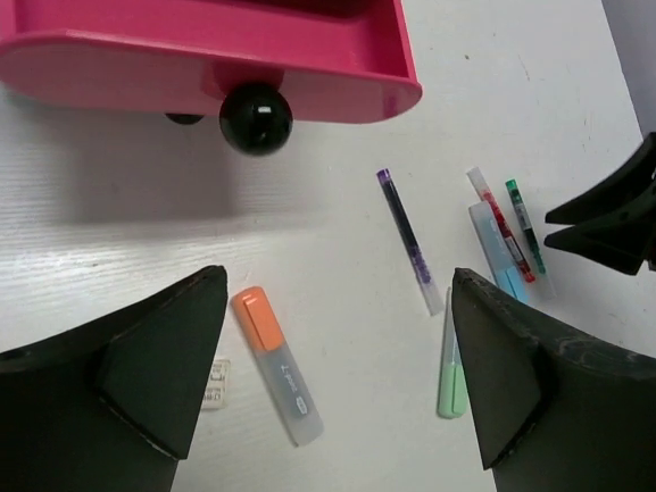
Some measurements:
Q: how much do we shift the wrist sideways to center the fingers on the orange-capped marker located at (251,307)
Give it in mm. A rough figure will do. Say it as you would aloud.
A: left: sixty-six millimetres
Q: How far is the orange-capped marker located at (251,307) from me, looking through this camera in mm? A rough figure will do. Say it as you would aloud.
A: three hundred thirteen millimetres
